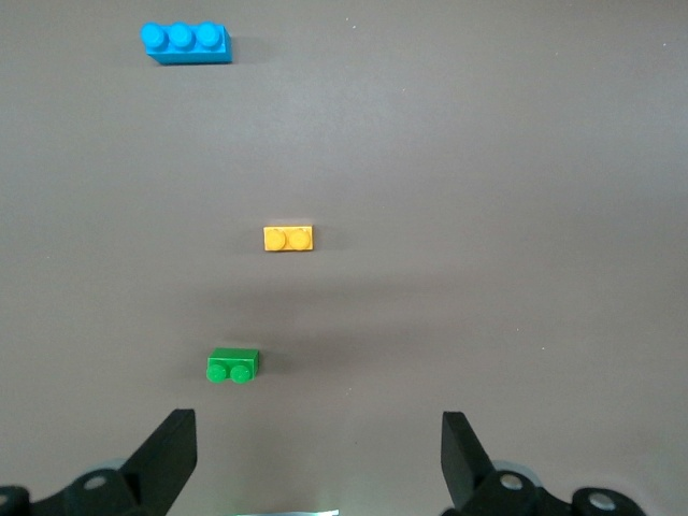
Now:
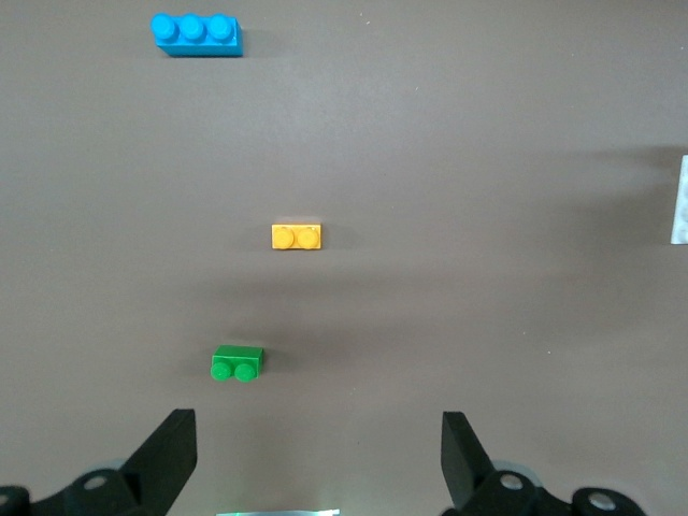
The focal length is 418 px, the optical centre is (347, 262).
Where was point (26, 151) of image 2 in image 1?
[22, 159]
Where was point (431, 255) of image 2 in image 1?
[423, 254]
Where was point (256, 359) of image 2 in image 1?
[251, 361]
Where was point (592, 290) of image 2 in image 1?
[584, 286]
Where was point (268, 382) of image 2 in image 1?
[264, 383]
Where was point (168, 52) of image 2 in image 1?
[158, 60]
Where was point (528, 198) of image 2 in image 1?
[517, 195]
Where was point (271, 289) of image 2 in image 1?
[265, 291]
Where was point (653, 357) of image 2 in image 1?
[647, 351]
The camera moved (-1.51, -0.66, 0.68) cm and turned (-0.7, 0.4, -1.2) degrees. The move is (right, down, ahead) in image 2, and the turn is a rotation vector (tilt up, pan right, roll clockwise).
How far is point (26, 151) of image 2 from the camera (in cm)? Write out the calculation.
In image 1: (22, 159)
Lens distortion: small
With the camera's turn undone = (22, 159) rotated by (0.7, -0.4, 1.2) degrees = (19, 146)
Disparity in x = 19 - 26 = -7 px, too small to triangulate
Depth by eye ≈ 53.6 cm
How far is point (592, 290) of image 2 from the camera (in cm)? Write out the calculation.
In image 1: (584, 286)
Lens distortion: small
With the camera's turn undone = (584, 286) rotated by (0.7, -0.4, 1.2) degrees = (579, 286)
Disparity in x = 579 - 592 = -13 px
Pixels from centre = 579 - 347 = 232 px
Depth = (focal length × move right - pixels from centre × move ahead) / disparity = (418 × (-1.51) - 232 × 0.68) / (-13) = (-631.18 - 157.76) / (-13) = -788.94 / (-13) = 60.7 cm
